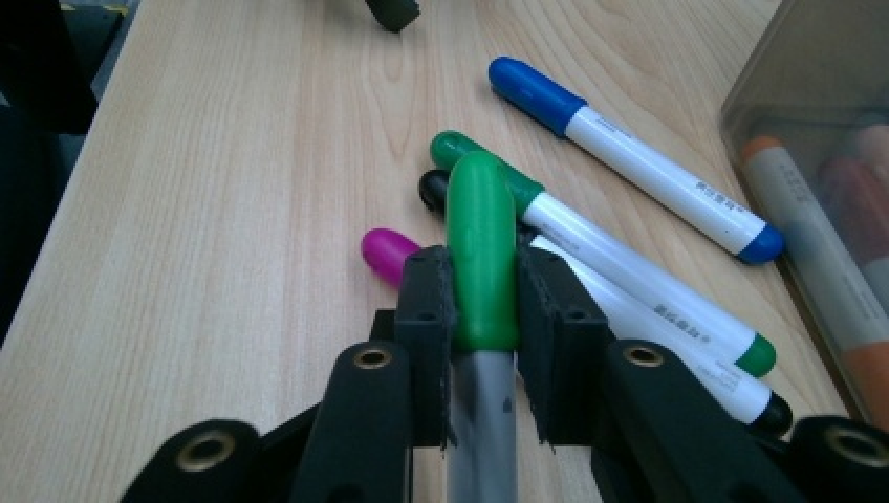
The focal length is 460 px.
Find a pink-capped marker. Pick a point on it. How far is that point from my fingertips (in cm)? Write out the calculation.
Where the fingertips would meet: pixel (479, 278), depth: about 11.2 cm
Pink-capped marker: pixel (386, 248), depth: about 15.0 cm
Forward = object depth - fingertip depth = 15.0 - 11.2 = 3.8 cm
Right of the fingertips: about -2.8 cm
Down from the fingertips: about -0.8 cm
Total distance = sqrt(forward^2 + right^2 + down^2) = sqrt(3.8^2 + (-2.8)^2 + (-0.8)^2) = 4.8 cm
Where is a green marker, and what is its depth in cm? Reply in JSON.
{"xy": [730, 340], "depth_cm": 13.9}
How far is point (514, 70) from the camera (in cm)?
19.6
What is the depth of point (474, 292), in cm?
9.4
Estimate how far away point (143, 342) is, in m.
0.141
